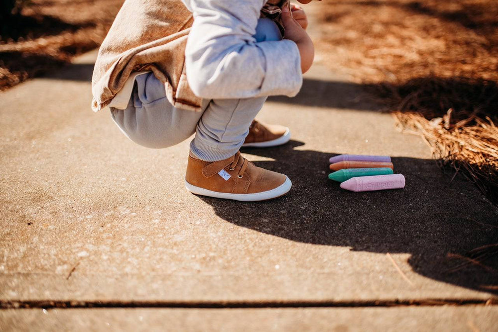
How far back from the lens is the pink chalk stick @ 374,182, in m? Estimated at 0.716 m.
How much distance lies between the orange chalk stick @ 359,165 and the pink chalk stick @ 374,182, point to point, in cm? Around 5.5 cm, point to point.
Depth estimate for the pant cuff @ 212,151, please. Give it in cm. It's 66.3 cm away.
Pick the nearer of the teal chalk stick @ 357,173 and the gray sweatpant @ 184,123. The gray sweatpant is closest.
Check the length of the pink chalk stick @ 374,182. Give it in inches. 3.6 in end to end.
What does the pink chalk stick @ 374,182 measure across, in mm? Maybe 22 mm.
